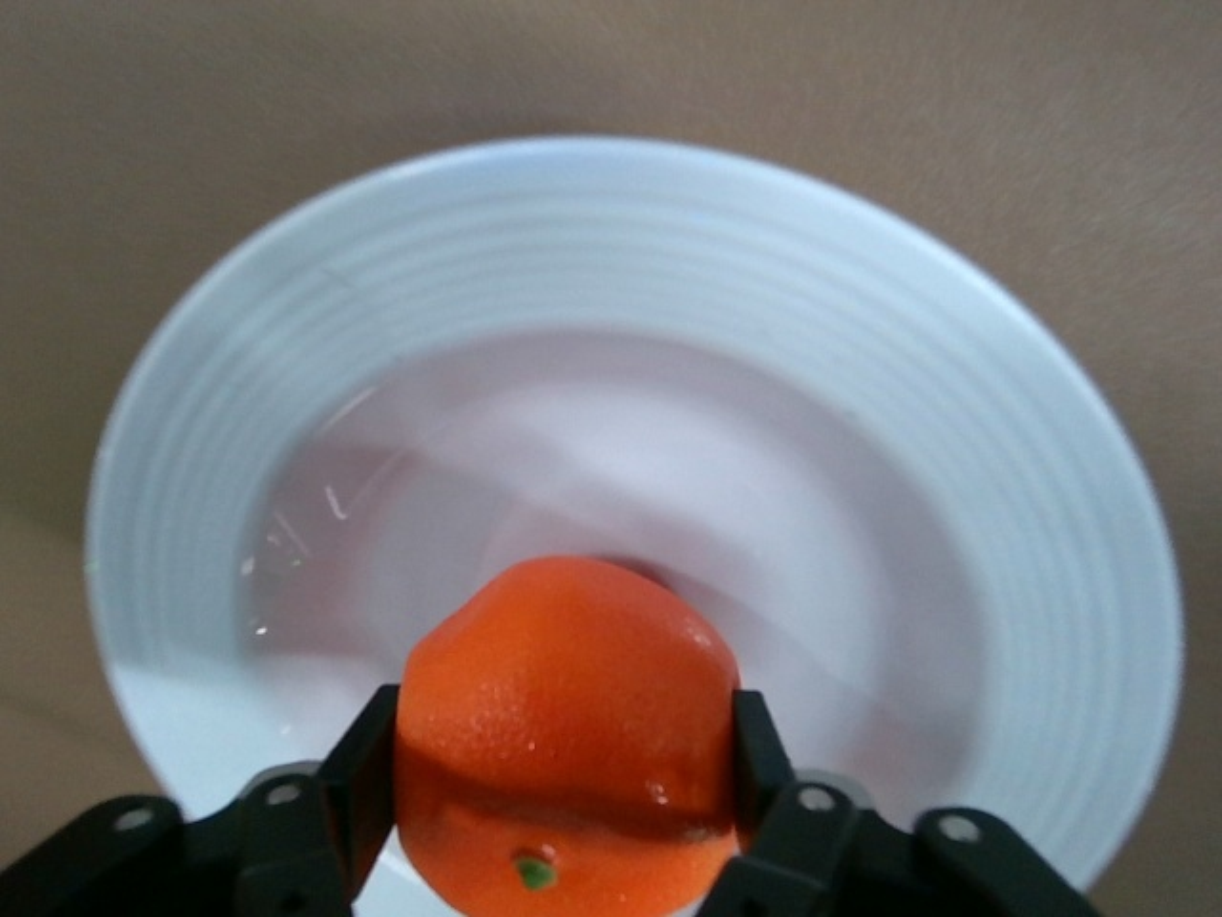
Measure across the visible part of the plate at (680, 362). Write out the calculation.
True size ≈ 21.0 cm
Edges: (99, 453), (1165, 536)
Size in pixels = √((1165 - 99)² + (536 - 453)²) = 1069 px
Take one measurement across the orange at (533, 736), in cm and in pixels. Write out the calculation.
True size ≈ 6.2 cm
Edges: (396, 736), (730, 736)
Size in pixels = 730 - 396 = 334 px
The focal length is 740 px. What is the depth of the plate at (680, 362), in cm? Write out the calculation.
Depth = focal length · true size / size in pixels = 740 · 21.0 / 1069 = 14.5 cm
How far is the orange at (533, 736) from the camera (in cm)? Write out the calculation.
Depth = focal length · true size / size in pixels = 740 · 6.2 / 334 = 13.7 cm
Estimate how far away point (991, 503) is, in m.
0.140
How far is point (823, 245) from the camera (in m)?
0.127
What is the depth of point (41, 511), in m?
0.187
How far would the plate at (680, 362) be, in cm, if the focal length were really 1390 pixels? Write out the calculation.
Depth = focal length · true size / size in pixels = 1390 · 21.0 / 1069 = 27.3 cm
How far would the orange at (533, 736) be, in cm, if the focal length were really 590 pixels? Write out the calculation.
Depth = focal length · true size / size in pixels = 590 · 6.2 / 334 = 11.0 cm
